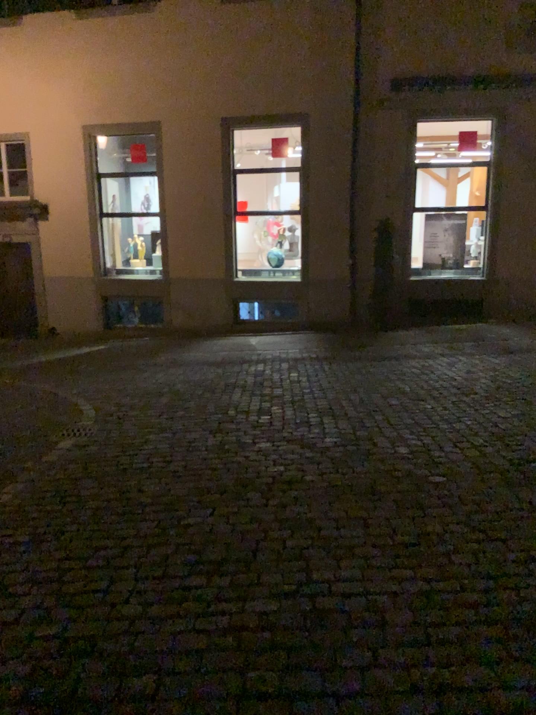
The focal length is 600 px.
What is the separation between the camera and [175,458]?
490 centimetres

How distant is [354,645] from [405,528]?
112 cm

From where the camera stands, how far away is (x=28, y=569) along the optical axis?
10.4ft

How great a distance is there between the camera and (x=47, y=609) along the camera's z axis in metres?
2.78

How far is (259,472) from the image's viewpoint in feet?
14.7

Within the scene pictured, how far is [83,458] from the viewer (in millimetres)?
4984

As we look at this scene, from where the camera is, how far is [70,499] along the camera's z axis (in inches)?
162

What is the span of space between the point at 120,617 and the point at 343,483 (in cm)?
191

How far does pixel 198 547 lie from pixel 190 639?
33.0 inches

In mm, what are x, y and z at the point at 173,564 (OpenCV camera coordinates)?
(-494, 1128, 3145)

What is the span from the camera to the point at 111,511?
3.89 m

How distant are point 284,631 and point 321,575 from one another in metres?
0.48

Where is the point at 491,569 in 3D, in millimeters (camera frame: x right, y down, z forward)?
(1088, 1067, 2898)

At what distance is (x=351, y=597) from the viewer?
273cm

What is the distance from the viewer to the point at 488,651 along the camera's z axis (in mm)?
2309

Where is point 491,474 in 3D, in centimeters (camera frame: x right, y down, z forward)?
(154, 86, 411)
